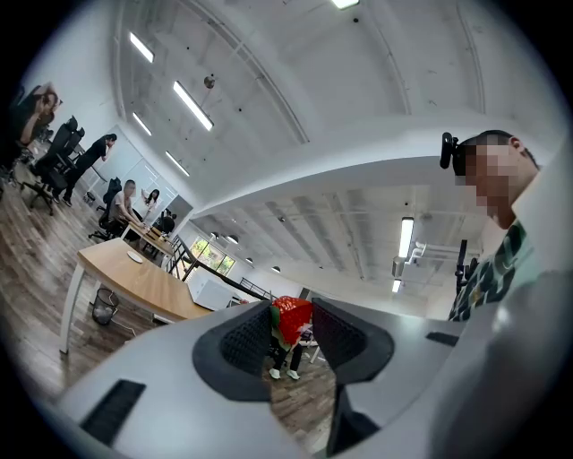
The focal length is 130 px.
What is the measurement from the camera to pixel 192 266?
155.8 centimetres

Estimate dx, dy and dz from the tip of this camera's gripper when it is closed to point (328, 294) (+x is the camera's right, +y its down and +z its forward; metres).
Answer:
(1.879, 2.999, 5.999)

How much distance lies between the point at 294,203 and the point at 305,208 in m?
0.38

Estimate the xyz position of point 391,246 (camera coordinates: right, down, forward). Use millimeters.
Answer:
(2749, 407, 3121)

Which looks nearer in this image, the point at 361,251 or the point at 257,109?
the point at 257,109

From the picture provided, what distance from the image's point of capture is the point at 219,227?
7744 millimetres

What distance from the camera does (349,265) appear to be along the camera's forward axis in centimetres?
555.5

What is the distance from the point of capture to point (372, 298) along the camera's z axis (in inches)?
196.91

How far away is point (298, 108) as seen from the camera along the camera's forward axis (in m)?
1.67

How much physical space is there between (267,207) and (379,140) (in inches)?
166.84

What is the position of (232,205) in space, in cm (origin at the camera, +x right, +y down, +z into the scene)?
(-110.7, -50.8, 248.9)

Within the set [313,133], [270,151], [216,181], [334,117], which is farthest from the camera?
[216,181]

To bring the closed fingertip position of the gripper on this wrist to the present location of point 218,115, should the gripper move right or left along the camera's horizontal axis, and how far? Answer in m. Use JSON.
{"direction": "left", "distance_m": 1.727}

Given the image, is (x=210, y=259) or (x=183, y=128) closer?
(x=183, y=128)

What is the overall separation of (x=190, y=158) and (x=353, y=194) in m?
6.12

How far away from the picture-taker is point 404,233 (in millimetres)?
1900

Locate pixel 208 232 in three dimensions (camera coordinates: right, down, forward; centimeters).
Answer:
(-479.2, 4.8, 729.6)

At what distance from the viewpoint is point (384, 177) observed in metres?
0.81

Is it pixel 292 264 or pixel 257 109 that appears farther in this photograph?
pixel 292 264

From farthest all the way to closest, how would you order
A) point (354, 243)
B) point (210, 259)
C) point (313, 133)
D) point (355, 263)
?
point (210, 259)
point (355, 263)
point (354, 243)
point (313, 133)

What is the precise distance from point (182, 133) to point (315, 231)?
5897 mm

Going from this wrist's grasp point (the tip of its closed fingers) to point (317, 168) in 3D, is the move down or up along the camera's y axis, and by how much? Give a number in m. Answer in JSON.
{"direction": "up", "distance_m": 0.657}

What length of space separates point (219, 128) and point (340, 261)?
636.5 cm

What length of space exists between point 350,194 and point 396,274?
7.772 ft

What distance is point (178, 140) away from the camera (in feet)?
12.25

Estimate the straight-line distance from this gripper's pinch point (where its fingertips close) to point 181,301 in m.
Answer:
1.16

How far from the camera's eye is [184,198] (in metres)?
4.81
